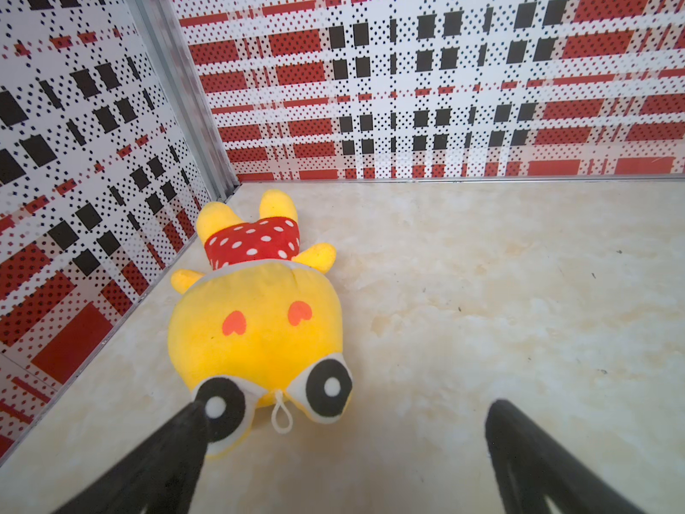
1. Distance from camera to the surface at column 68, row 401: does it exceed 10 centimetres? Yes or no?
Yes.
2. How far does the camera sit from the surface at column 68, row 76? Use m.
About 0.29 metres.
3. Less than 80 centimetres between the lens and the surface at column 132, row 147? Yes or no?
Yes.
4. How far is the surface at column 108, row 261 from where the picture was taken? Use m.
About 0.33 metres.
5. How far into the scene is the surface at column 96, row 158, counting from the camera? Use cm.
About 32 centimetres.
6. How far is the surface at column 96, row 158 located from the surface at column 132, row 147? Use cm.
About 5 centimetres.
